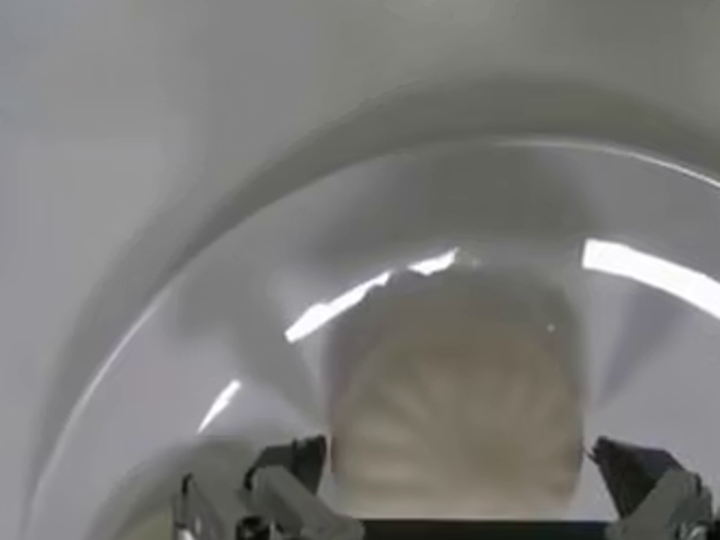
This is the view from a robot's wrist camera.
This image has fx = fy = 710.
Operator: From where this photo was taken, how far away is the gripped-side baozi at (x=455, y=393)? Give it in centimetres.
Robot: 22.4 centimetres
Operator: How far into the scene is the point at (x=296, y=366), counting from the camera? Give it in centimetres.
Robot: 22.8 centimetres
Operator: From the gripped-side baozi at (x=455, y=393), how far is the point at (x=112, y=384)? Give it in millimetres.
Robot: 104 millimetres
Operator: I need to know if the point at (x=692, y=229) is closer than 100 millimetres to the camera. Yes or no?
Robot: no
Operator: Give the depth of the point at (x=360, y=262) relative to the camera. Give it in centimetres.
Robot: 22.0 centimetres
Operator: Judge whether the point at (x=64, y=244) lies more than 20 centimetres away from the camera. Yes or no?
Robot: yes
